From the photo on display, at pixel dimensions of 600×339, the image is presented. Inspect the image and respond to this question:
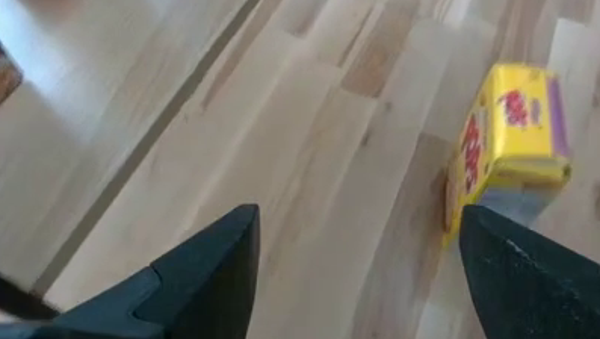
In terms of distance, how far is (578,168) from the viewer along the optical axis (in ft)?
1.273

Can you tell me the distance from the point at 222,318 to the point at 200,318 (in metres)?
0.011

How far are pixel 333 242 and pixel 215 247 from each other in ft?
0.939

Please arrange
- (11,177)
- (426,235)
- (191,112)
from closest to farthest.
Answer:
1. (11,177)
2. (426,235)
3. (191,112)

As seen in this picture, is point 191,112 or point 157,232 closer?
point 157,232

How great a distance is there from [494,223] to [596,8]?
0.506 m

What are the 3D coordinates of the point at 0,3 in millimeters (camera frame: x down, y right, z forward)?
(-96, -174, 285)

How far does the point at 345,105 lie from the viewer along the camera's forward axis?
0.427m

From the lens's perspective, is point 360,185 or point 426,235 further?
point 360,185

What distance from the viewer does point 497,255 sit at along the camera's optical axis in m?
0.087

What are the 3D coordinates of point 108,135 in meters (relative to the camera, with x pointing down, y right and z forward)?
(-0.016, -0.091, 0.237)

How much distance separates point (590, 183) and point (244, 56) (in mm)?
318

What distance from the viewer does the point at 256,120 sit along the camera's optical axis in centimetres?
42.2

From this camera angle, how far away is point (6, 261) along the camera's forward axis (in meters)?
0.206

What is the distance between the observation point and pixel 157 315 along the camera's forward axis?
0.062 metres

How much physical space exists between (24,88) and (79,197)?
7.6cm

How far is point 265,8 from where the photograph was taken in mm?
492

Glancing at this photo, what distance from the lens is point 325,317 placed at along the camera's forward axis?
0.337m

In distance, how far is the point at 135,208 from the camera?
1.257ft

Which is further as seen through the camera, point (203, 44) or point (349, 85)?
point (349, 85)

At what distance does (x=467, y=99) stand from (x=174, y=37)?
270 mm

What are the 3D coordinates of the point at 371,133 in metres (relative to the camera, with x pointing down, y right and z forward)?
(-0.030, 0.060, 0.411)

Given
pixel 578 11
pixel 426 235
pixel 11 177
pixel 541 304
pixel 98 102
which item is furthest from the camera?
pixel 578 11
